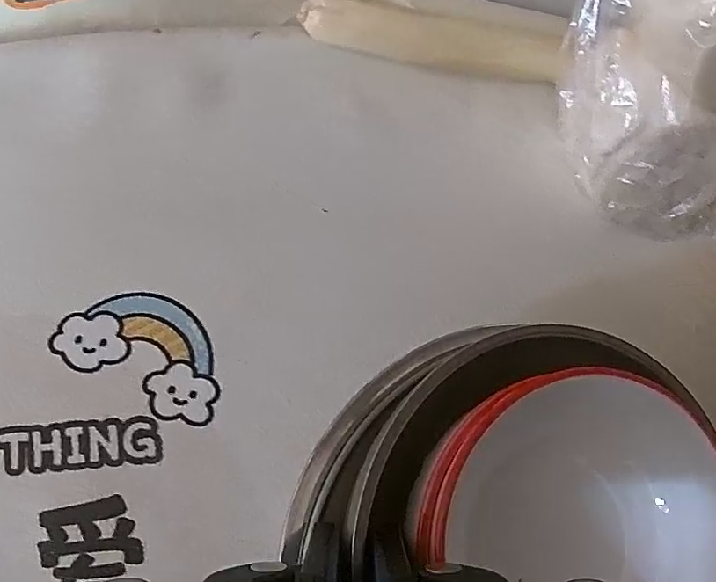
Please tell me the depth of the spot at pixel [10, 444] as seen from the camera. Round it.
Roughly 0.18 metres.
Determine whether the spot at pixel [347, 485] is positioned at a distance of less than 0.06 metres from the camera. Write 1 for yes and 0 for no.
0
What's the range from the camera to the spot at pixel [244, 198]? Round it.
Roughly 0.23 metres.
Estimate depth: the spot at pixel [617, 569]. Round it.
Roughly 0.15 metres.
